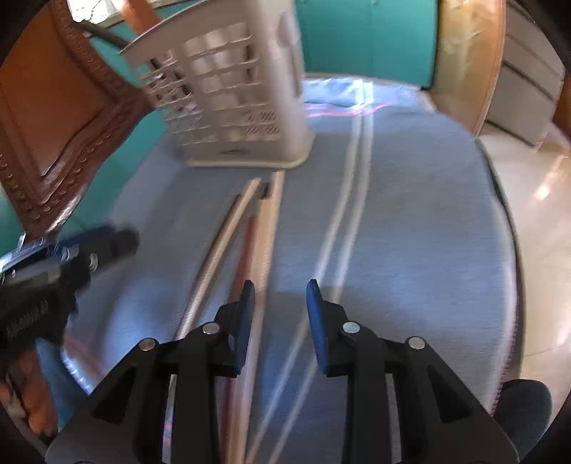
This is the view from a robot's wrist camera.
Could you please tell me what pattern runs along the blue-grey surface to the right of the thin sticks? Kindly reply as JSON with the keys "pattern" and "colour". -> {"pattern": "a pair of stripes", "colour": "white"}
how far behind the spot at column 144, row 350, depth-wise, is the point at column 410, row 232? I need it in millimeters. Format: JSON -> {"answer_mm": 74}
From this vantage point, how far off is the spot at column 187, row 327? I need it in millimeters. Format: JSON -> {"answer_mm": 127}
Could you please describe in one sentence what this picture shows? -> Two black gripper fingers reach over several thin sticks lying on a blue-grey striped surface, with a pale slotted basket behind them and a brown textured object at the upper left.
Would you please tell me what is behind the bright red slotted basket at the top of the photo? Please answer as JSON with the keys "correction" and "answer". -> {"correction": "The slotted basket is white or cream, not bright red.", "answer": "A teal green surface is behind it."}
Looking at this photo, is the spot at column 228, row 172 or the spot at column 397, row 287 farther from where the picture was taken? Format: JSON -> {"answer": "spot at column 228, row 172"}
